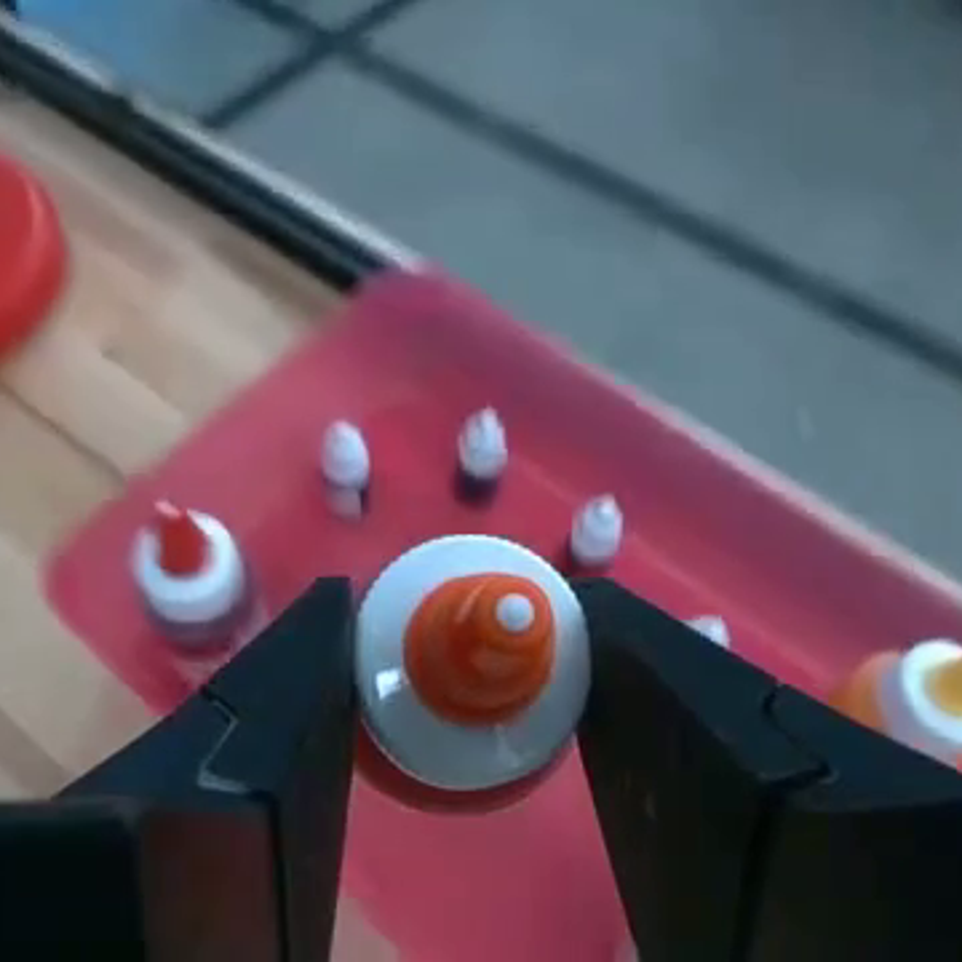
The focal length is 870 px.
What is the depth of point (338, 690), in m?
0.083
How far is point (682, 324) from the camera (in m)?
1.539
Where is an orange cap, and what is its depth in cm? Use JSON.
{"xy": [482, 629], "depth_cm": 8.5}
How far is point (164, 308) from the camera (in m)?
0.409
